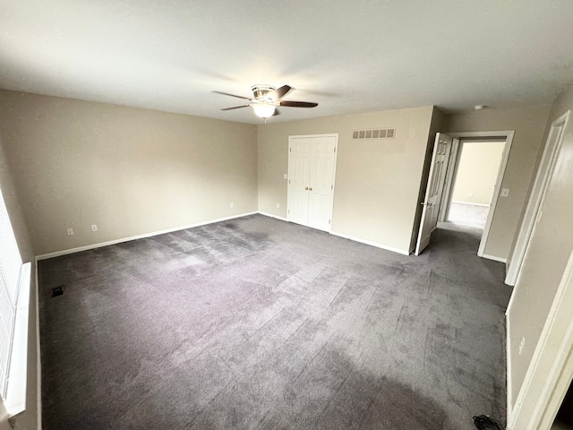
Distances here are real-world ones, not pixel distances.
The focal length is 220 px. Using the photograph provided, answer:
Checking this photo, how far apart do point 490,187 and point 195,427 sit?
9853 mm

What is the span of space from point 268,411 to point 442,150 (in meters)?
4.23

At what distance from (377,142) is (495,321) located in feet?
9.52

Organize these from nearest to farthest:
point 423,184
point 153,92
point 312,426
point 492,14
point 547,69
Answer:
point 492,14
point 312,426
point 547,69
point 153,92
point 423,184

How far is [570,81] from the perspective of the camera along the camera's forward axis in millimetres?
2143

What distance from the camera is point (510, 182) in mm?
3482

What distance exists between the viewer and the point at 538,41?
1417mm

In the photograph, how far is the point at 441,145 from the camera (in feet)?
11.8

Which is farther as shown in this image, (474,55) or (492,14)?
(474,55)

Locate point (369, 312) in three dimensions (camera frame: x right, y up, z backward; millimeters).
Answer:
(905, -1062, -2436)

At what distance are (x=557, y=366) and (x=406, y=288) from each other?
1830mm

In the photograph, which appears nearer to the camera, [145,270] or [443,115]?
[145,270]

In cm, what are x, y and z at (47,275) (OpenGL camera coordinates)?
(-318, -81, -297)

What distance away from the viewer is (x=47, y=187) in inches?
130

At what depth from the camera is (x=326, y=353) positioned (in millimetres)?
1922

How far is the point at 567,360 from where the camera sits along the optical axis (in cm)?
106

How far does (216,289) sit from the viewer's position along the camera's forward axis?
2.78m

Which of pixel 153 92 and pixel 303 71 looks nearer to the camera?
pixel 303 71

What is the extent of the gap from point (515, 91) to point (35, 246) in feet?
21.6

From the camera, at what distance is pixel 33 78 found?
7.84 feet

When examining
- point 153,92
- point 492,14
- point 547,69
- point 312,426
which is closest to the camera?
point 492,14

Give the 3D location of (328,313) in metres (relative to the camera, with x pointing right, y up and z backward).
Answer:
(0.45, -1.06, -2.41)

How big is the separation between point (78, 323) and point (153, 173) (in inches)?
113
